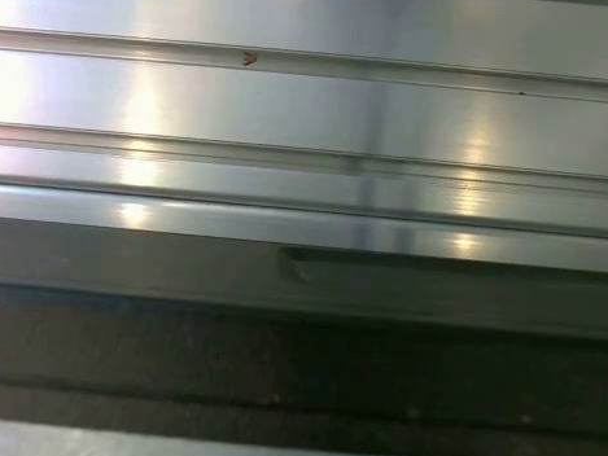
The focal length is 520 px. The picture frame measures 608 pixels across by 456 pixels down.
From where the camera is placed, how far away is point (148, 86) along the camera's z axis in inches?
8.49

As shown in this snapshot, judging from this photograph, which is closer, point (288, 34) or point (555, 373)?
point (555, 373)

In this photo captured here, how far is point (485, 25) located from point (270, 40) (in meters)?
0.090

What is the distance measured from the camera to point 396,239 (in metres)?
0.227

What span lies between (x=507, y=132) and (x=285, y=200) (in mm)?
99

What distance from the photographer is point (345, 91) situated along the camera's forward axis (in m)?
0.221

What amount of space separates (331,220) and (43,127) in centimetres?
13.0

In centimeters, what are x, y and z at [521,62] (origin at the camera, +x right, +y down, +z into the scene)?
(9.1, -6.9, 22.4)

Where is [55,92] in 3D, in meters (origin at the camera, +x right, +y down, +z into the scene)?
(-0.106, -0.058, 0.213)

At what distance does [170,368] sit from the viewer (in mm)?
45

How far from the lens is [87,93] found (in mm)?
214

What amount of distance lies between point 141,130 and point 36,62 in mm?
53

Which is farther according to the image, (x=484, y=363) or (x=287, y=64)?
(x=287, y=64)

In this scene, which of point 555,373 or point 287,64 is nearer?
point 555,373

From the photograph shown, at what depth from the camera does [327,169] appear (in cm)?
22.4

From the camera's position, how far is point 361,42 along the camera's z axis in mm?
219

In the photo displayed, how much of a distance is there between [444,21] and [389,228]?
8.9 centimetres

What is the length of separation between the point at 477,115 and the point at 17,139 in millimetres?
198

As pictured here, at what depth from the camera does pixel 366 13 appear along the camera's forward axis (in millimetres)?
219

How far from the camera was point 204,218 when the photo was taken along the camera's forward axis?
0.219 meters

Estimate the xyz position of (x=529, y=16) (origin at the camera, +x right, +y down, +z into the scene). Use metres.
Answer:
(0.094, -0.088, 0.223)
